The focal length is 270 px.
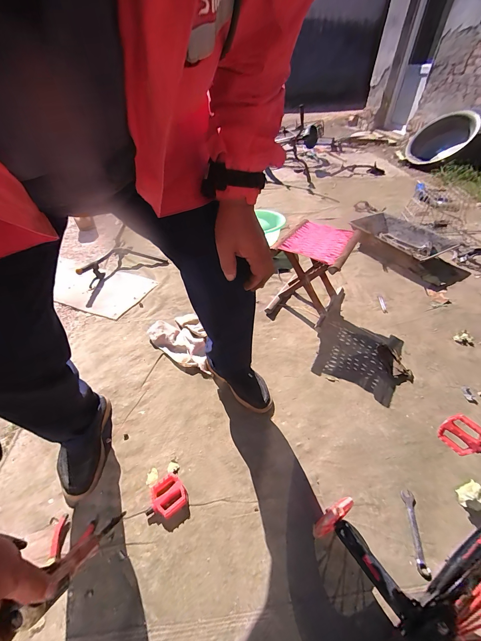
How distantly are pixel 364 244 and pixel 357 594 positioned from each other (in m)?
1.423

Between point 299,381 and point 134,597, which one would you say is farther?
point 299,381

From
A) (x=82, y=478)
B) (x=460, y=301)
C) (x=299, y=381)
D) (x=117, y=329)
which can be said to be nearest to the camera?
(x=82, y=478)

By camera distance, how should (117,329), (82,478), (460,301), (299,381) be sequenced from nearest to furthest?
(82,478), (299,381), (117,329), (460,301)

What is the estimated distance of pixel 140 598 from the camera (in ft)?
1.713

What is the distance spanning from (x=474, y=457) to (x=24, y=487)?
3.687 feet

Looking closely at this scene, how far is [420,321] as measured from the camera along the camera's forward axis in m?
1.049

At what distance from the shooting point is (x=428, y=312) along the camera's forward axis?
42.30 inches

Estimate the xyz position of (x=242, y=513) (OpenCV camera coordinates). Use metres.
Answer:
(0.004, 0.444, 0.617)

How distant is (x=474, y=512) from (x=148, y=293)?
1.273 metres

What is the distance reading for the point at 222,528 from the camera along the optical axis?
59.7 cm

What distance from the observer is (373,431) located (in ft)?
2.451

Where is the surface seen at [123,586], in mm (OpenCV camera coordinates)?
(-234, 532, 536)

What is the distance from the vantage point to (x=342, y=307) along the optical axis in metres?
1.163

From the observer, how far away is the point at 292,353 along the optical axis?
0.963 m

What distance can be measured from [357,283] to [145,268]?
1051mm

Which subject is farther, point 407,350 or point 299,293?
point 299,293

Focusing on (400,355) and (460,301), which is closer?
(400,355)

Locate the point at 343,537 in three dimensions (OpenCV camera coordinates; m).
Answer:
(0.198, 0.418, 0.517)

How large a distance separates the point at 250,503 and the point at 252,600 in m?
0.158

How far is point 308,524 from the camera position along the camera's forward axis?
604 millimetres

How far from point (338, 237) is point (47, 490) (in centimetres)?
118.4

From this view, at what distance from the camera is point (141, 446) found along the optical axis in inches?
28.92
